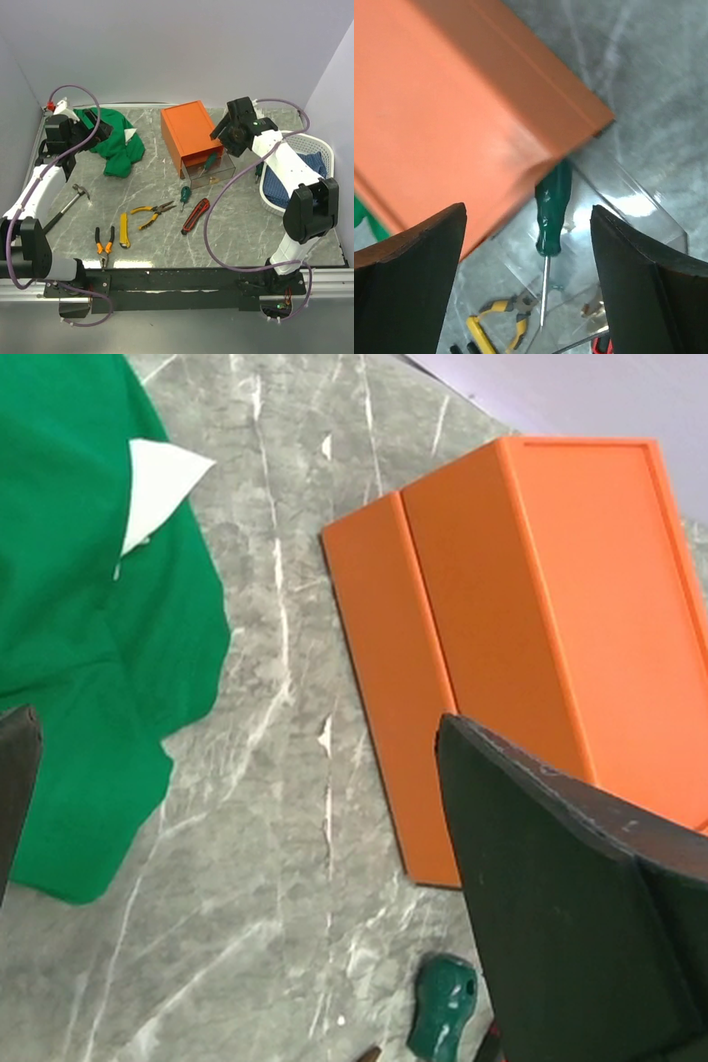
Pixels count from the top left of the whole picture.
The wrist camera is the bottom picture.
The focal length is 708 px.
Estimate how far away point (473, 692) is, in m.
0.378
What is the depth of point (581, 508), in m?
0.371
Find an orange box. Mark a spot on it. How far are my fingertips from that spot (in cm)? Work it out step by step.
Where the fingertips would meet: pixel (235, 726), depth ≈ 14.9 cm
Orange box: pixel (555, 621), depth ≈ 33.7 cm
Forward = object depth - fingertip depth = 33.7 - 14.9 = 18.8 cm
Right of the fingertips ≈ 14.6 cm
Down from the fingertips ≈ -2.8 cm
Straight-line distance = √(forward² + right² + down²) = √(18.8² + 14.6² + (-2.8)²) = 24.0 cm
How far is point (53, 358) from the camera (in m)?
0.324
